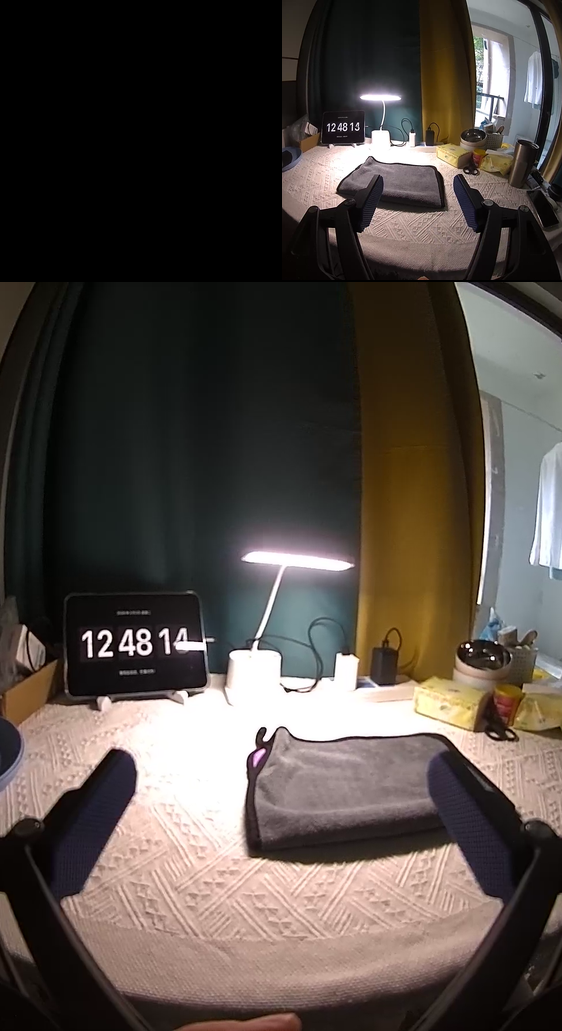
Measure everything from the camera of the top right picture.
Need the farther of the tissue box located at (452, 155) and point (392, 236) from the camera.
The tissue box located at (452, 155) is deeper.
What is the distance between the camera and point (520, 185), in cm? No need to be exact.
Its depth is about 34 centimetres.
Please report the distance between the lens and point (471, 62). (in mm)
I'd say 513 millimetres.
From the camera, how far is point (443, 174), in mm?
That's 458 millimetres.
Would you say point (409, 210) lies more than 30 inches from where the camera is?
No.
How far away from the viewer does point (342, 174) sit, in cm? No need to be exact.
The depth is 39 centimetres.
